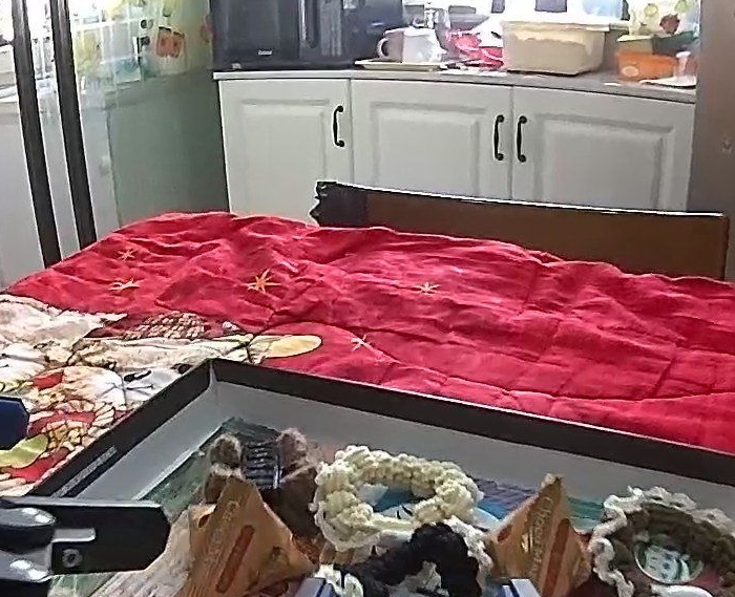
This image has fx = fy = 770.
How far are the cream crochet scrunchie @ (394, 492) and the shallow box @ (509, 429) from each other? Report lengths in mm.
About 61 millimetres
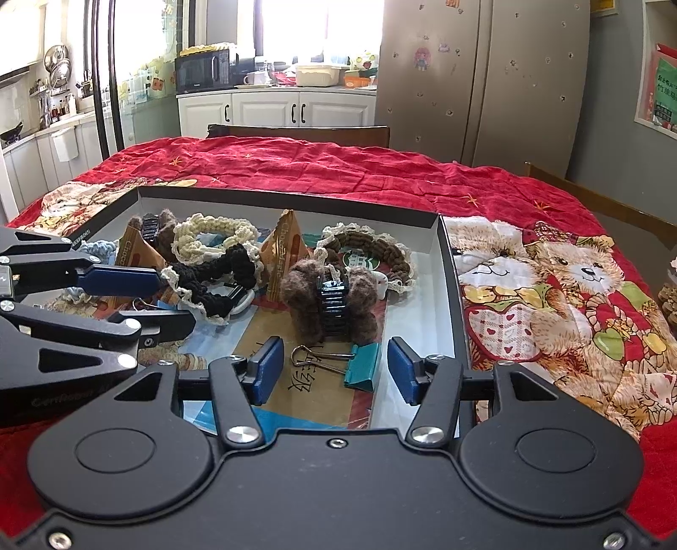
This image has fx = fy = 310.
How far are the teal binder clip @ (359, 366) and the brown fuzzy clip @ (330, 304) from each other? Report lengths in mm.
About 36 millimetres
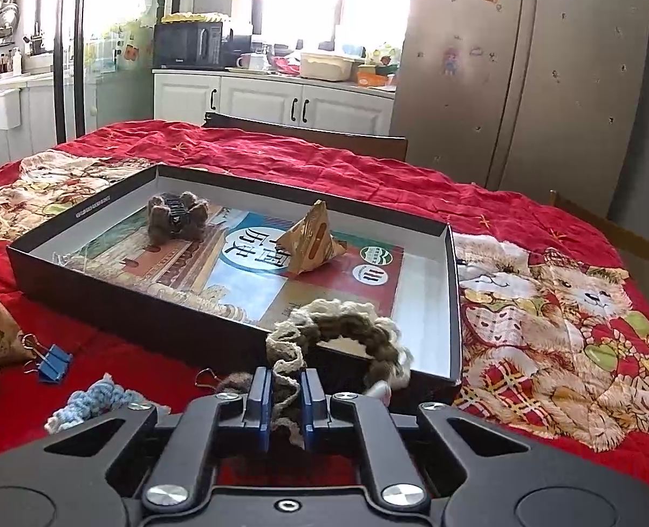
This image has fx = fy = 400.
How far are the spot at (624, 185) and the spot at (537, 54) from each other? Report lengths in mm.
About 584 millimetres
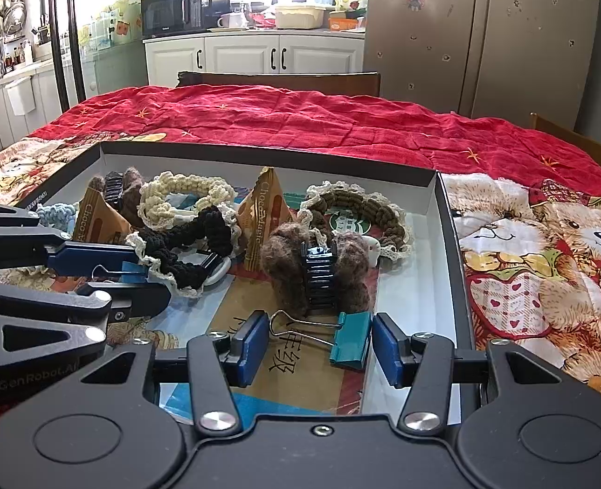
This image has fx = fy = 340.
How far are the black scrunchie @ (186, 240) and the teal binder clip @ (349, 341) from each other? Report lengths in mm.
About 116 millimetres
